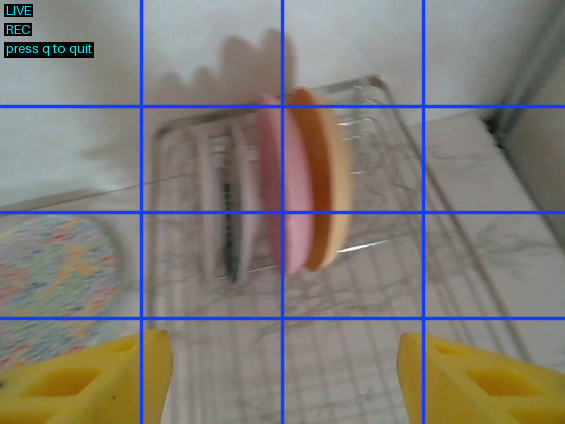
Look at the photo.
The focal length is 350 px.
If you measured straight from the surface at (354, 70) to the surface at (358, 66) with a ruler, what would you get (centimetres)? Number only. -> 0.7
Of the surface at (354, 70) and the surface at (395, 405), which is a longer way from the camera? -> surface at (354, 70)
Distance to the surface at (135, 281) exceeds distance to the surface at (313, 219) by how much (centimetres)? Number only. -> 16.6
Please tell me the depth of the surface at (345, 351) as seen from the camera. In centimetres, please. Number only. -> 39.6
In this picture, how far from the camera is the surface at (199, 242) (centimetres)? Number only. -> 48.8
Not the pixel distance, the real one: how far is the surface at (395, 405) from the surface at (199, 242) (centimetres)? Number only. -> 31.2
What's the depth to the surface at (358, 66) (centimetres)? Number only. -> 42.7
